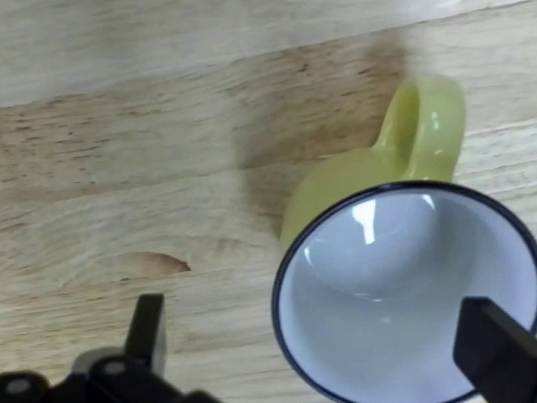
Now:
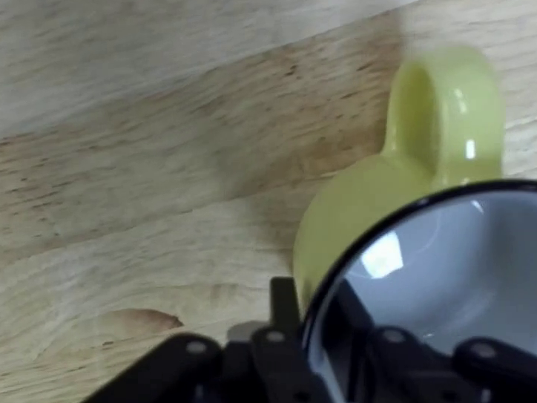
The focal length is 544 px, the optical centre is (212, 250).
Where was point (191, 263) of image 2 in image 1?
[203, 219]
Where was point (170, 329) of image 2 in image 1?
[179, 272]
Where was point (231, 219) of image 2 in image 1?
[240, 185]
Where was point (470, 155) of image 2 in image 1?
[436, 156]
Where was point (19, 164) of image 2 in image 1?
[68, 120]
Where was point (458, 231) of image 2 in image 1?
[422, 214]
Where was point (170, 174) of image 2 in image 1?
[194, 142]
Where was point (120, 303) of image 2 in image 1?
[139, 246]
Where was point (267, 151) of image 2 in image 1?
[276, 132]
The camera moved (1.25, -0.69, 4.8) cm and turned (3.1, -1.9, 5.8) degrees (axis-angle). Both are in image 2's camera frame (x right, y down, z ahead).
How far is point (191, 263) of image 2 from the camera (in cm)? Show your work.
In image 1: (203, 219)
Lens distortion: small
Without the rotation = (203, 219) rotated by (-3.1, 1.9, -5.8) degrees = (219, 249)
Parallax in x = 219 - 191 = 28 px
Pixels from centre = 219 - 212 = 7 px
Depth = (focal length × move right - pixels from centre × move ahead) / parallax = (544 × 1.25 - 7 × 4.8) / 28 = (680 - 33.6) / 28 = 646.4 / 28 = 23.1 cm
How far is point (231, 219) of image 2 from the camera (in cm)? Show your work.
In image 1: (240, 185)
Lens distortion: small
Without the rotation = (240, 185) rotated by (-3.1, 1.9, -5.8) degrees = (253, 211)
Parallax in x = 253 - 231 = 22 px
Pixels from centre = 253 - 212 = 41 px
Depth = (focal length × move right - pixels from centre × move ahead) / parallax = (544 × 1.25 - 41 × 4.8) / 22 = (680 - 196.8) / 22 = 483.2 / 22 = 22.0 cm
